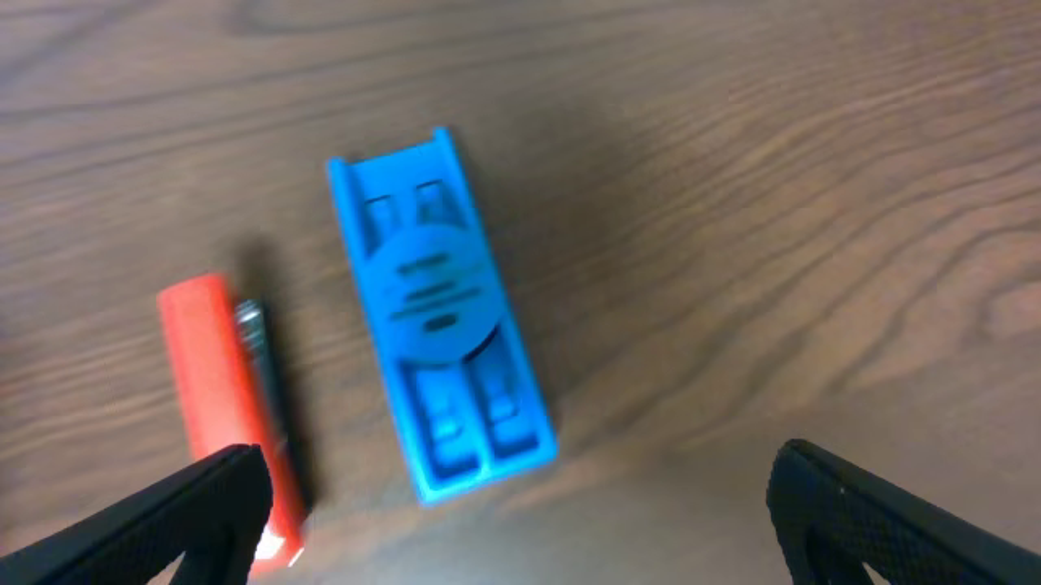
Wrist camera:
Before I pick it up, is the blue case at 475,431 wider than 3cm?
yes
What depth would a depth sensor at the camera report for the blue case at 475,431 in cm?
19.1
